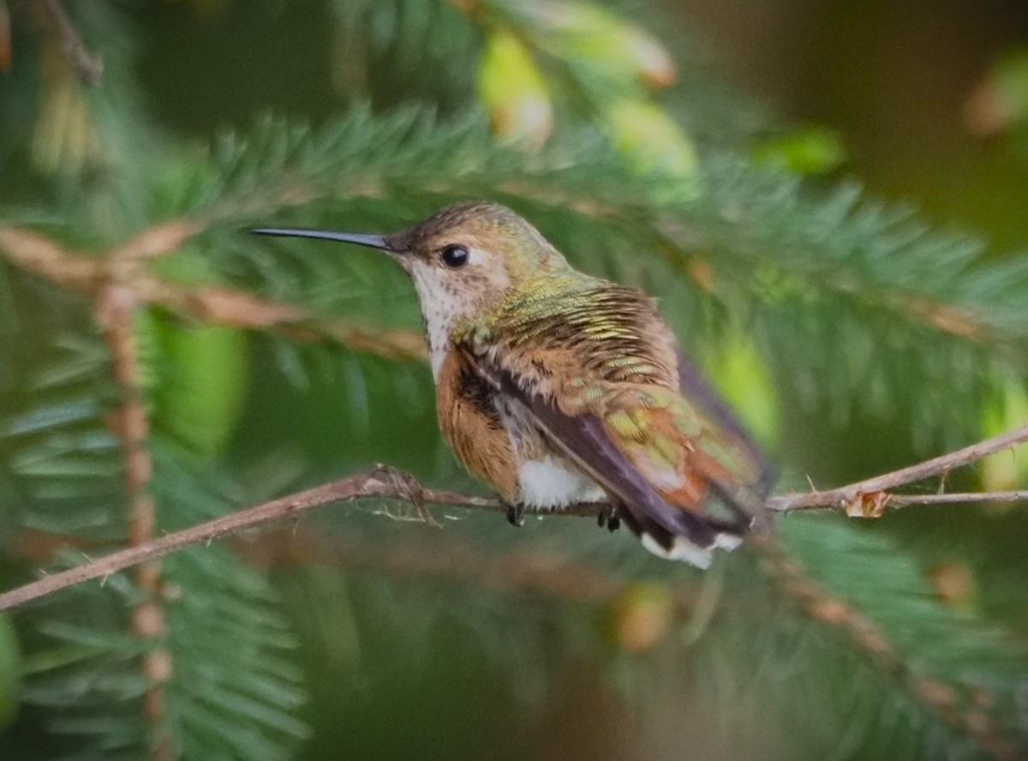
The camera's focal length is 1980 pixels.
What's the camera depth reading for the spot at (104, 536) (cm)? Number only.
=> 22.7
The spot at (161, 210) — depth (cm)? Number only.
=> 24.1
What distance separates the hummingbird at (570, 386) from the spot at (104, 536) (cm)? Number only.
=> 5.6
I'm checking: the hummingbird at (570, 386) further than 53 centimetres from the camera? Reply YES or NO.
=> NO.
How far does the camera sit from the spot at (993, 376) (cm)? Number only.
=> 25.0
